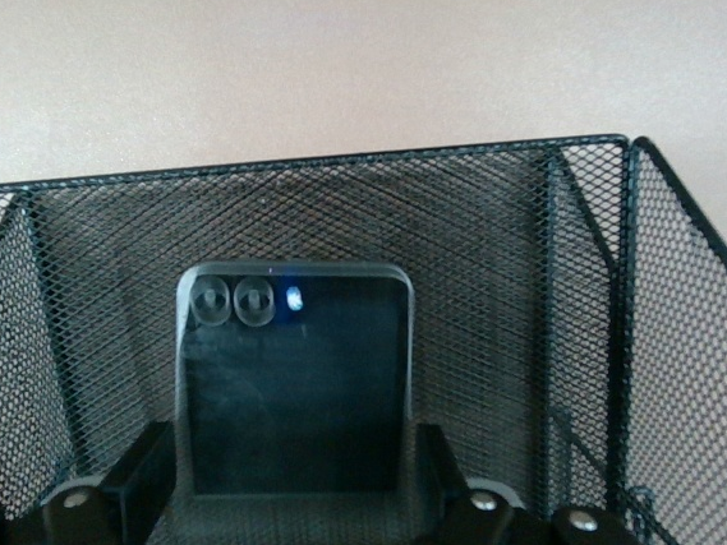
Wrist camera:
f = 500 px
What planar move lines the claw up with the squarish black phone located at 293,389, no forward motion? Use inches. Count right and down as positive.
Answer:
[-0.1, -0.8]
